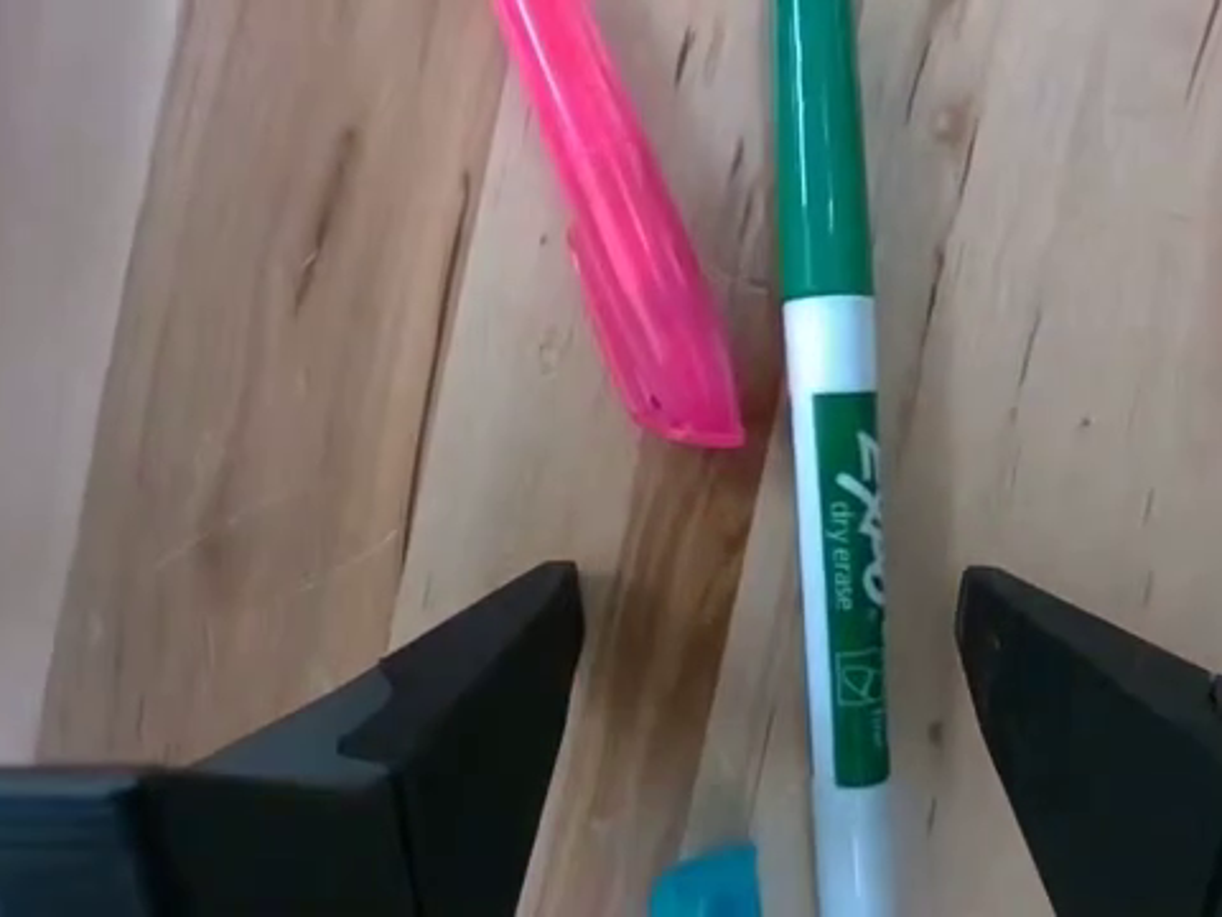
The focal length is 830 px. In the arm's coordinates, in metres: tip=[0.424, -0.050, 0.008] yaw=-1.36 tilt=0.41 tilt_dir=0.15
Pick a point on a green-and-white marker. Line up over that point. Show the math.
Green-and-white marker: pixel (831, 510)
Spot straight below the gripper: (785, 612)
Gap right in the picture ≈ 0.004 m
Gap up in the picture ≈ 0.013 m
Picture right, in the arm's axes = (cos(yaw), sin(yaw)) = (cos(-1.36), sin(-1.36)) = (0.209, -0.978)
Picture up, in the arm's axes = (-sin(yaw), cos(yaw)) = (0.978, 0.209)
Move = gap right × picture right + gap up × picture up = 0.004 × (0.209, -0.978) + 0.013 × (0.978, 0.209) = (0.014, -0.001) m
Goal = tip + move = (0.424, -0.050) + (0.014, -0.001) = (0.438, -0.051) m
Distance to move = √(0.014² + (-0.001)²) = 0.014 m
Lined up to begin with (within 0.02 m)? 0.014 < 0.02, so yes
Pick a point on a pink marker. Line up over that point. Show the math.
Pink marker: pixel (627, 230)
Spot straight below the gripper: (785, 612)
Gap right in the picture ≈ -0.021 m
Gap up in the picture ≈ 0.047 m
Picture right, in the arm's axes = (cos(yaw), sin(yaw)) = (cos(-1.36), sin(-1.36)) = (0.209, -0.978)
Picture up, in the arm's axes = (-sin(yaw), cos(yaw)) = (0.978, 0.209)
Move = gap right × picture right + gap up × picture up = -0.021 × (0.209, -0.978) + 0.047 × (0.978, 0.209) = (0.042, 0.030) m
Goal = tip + move = (0.424, -0.050) + (0.042, 0.030) = (0.466, -0.020) m
Distance to move = √(0.042² + 0.030²) = 0.052 m
Lined up to begin with (within 0.02 m)? 0.052 ≥ 0.02, so no
